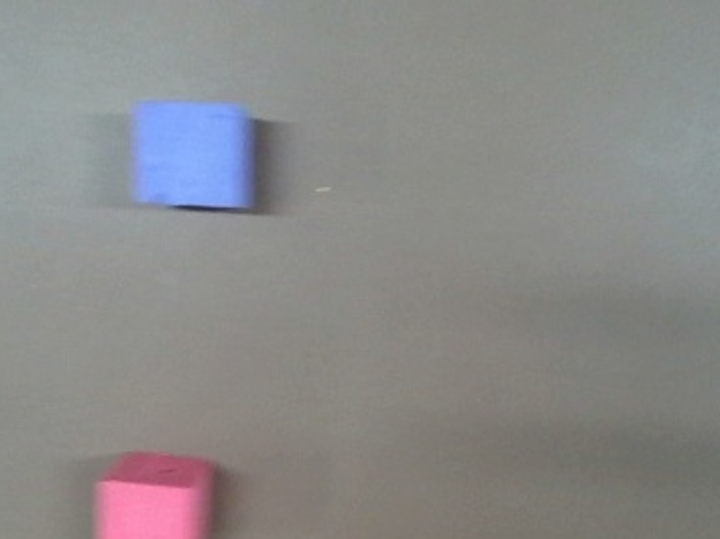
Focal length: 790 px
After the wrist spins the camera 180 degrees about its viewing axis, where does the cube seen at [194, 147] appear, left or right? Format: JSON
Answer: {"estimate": "right"}
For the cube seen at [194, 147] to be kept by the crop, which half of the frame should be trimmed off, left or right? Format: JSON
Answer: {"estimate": "right"}
